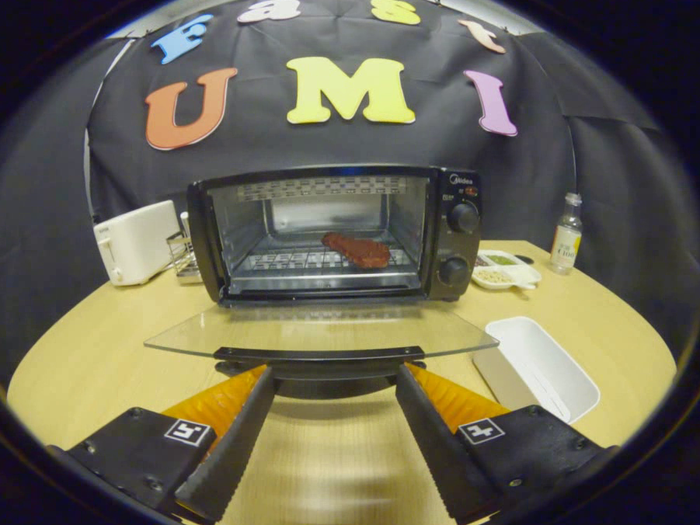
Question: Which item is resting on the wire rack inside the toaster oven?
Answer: A reddish-brown steak-like item

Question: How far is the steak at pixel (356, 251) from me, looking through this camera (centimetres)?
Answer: 34

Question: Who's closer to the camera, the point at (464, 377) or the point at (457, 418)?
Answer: point at (457, 418)

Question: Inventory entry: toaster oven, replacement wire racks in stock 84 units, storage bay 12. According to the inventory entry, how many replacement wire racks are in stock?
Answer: 84 units

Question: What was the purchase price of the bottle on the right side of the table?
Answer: The price of the bottle cannot be determined from the photo.

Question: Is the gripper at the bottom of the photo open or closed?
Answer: The gripper is open.

